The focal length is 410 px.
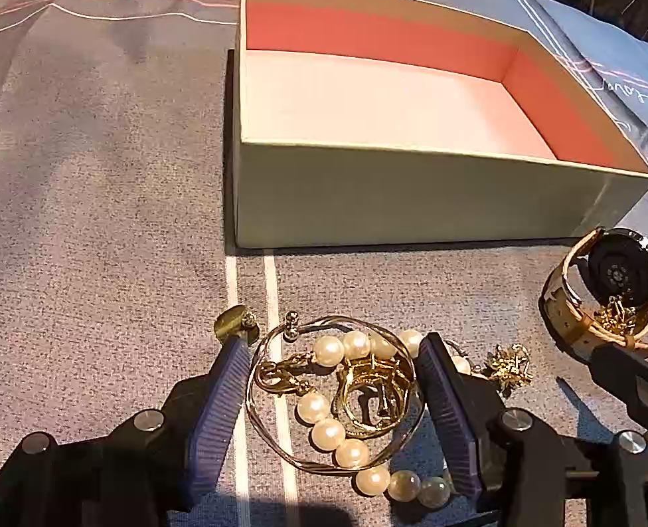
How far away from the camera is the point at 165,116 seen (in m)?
0.17

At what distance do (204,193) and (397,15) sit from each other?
0.17 metres

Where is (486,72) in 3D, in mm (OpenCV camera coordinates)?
(118, -138, 257)

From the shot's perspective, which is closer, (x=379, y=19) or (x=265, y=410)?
(x=265, y=410)

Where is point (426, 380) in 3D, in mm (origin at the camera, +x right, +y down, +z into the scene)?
(29, 33, 110)

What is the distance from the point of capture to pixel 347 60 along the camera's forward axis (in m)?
0.23

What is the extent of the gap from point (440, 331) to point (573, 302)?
5.7 centimetres

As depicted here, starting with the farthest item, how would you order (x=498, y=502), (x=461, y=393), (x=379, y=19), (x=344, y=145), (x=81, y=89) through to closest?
(x=379, y=19) → (x=81, y=89) → (x=344, y=145) → (x=461, y=393) → (x=498, y=502)

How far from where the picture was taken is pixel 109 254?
13.2cm

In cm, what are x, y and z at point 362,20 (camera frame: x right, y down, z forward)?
(2.3, -14.7, 21.6)

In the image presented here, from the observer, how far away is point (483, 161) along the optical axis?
0.12m

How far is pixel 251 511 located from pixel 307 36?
9.45 inches

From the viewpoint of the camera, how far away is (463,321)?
146mm

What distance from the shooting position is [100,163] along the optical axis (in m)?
0.15

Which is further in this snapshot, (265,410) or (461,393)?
(265,410)

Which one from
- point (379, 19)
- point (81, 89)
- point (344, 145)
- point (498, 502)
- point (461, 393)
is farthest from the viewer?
point (379, 19)

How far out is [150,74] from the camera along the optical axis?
7.39 inches

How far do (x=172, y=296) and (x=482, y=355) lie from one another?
112 millimetres

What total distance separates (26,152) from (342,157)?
14.8 centimetres

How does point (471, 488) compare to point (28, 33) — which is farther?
point (28, 33)

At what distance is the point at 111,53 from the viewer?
19.1cm

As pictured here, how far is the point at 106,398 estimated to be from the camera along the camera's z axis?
0.347 feet

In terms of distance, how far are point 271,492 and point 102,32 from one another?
262 mm
